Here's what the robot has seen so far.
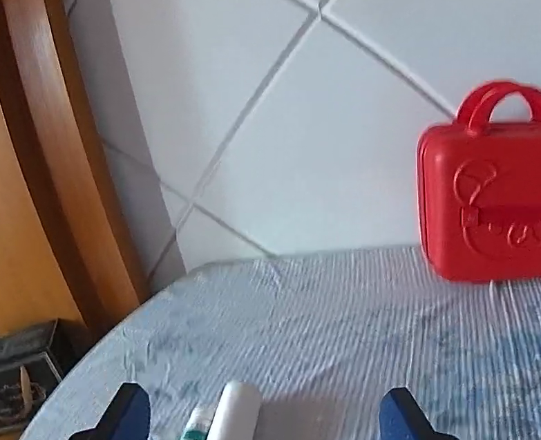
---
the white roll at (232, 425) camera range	39.1 cm
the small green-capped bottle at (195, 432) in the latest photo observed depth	40.0 cm
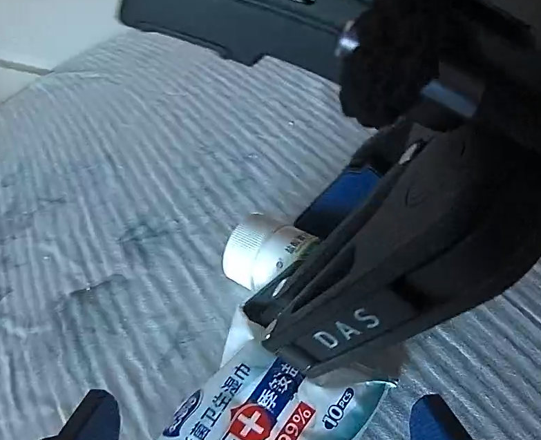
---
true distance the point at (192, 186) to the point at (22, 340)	13.5 cm
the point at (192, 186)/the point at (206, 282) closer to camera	The point at (206, 282)
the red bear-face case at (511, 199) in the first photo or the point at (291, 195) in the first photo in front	The red bear-face case at (511, 199) in the first photo
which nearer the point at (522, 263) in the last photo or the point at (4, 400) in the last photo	The point at (522, 263) in the last photo
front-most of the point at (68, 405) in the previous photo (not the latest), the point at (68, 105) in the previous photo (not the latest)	The point at (68, 405) in the previous photo (not the latest)
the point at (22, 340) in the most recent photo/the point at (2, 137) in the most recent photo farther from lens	The point at (2, 137) in the most recent photo
